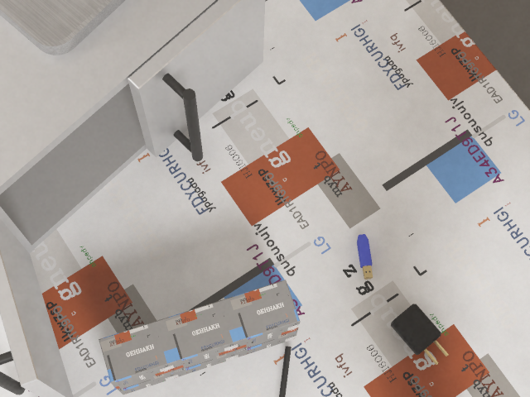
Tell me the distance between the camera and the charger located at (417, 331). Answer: About 0.899 m from the camera.
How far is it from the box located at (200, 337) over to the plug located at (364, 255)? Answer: I get 0.195 m.
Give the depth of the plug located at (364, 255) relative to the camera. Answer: That's 0.930 m.
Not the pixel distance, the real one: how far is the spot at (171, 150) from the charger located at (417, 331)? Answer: approx 0.302 m
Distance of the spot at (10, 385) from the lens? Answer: About 0.837 m.
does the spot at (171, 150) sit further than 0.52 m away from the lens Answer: Yes.
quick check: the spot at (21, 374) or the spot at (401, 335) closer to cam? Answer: The spot at (21, 374) is closest.
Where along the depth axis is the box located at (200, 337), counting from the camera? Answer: I'd estimate 0.825 m.
